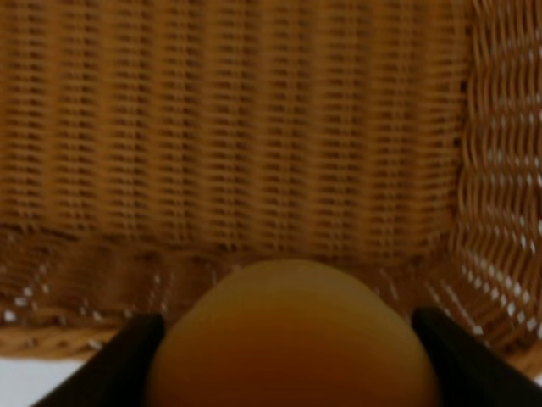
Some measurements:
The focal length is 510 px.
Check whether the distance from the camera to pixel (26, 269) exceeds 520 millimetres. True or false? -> false
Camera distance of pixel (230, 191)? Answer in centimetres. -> 25.4 centimetres
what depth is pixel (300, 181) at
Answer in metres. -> 0.254 metres
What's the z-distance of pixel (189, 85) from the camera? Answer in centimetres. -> 24.7 centimetres
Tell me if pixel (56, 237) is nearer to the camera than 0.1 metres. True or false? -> false
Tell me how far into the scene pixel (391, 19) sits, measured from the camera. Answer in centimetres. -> 24.4 centimetres
